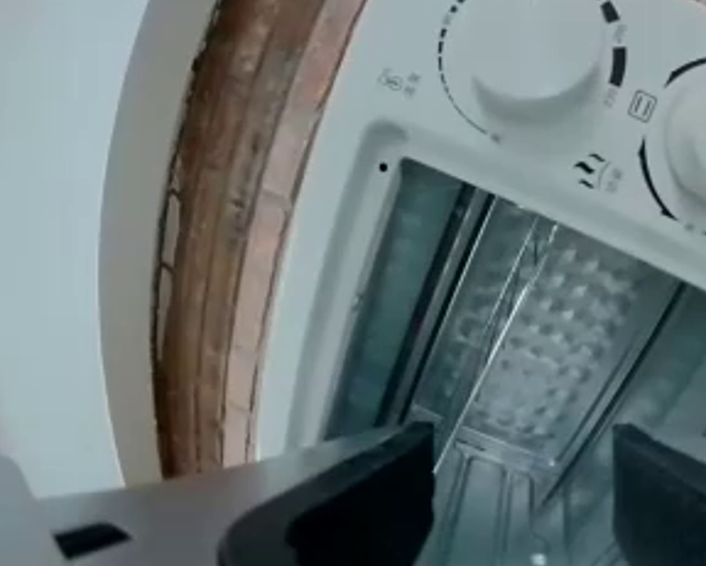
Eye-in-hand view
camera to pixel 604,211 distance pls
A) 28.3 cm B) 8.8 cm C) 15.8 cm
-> B) 8.8 cm
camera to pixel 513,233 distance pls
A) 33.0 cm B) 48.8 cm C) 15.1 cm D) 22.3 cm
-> A) 33.0 cm
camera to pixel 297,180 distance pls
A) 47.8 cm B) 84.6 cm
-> A) 47.8 cm
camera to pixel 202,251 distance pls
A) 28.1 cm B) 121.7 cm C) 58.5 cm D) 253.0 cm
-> C) 58.5 cm
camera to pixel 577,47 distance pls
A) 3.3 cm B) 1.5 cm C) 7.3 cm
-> C) 7.3 cm
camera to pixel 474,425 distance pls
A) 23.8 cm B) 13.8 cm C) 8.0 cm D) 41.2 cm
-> D) 41.2 cm
